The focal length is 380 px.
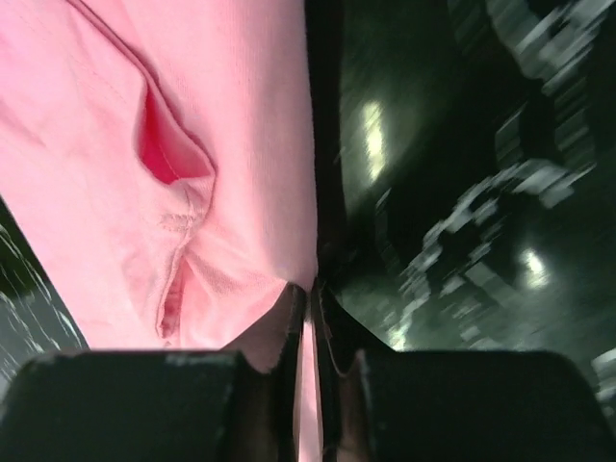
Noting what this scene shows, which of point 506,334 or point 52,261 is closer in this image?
point 506,334

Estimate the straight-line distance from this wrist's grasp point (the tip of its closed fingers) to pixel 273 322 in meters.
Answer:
0.054

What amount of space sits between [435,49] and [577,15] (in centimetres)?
2.9

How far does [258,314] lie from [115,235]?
0.314 feet

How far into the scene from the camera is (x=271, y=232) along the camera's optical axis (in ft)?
0.431

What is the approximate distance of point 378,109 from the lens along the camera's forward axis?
0.346 feet

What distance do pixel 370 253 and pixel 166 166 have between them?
0.280ft

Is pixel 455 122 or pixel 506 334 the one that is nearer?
pixel 455 122

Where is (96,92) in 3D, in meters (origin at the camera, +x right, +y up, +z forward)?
(-0.088, 0.058, 0.152)

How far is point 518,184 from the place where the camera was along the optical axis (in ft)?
0.324

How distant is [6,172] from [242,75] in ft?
0.625

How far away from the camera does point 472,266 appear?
0.384ft

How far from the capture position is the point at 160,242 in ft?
0.555

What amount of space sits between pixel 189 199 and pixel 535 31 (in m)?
0.119

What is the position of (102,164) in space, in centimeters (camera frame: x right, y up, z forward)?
(-9.7, 3.3, 17.3)

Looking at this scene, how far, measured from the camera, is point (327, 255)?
0.142 metres

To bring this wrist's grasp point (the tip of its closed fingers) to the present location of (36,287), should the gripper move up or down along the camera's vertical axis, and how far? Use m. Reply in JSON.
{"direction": "down", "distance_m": 0.023}

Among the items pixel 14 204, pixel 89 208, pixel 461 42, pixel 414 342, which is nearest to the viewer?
pixel 461 42

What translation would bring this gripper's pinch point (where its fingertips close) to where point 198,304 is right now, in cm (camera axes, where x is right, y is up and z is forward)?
(-5.3, -1.4, 3.2)

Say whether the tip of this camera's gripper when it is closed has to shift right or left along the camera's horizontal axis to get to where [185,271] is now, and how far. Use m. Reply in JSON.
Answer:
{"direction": "left", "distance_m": 0.059}

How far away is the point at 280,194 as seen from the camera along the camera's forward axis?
12.5cm

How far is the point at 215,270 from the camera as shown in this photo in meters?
0.162

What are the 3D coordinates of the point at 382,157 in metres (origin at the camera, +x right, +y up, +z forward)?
(0.021, 0.023, 0.112)

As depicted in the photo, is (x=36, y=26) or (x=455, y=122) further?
(x=36, y=26)

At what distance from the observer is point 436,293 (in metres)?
0.128

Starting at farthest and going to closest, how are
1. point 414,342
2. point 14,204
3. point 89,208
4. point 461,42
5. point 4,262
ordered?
point 4,262, point 14,204, point 89,208, point 414,342, point 461,42
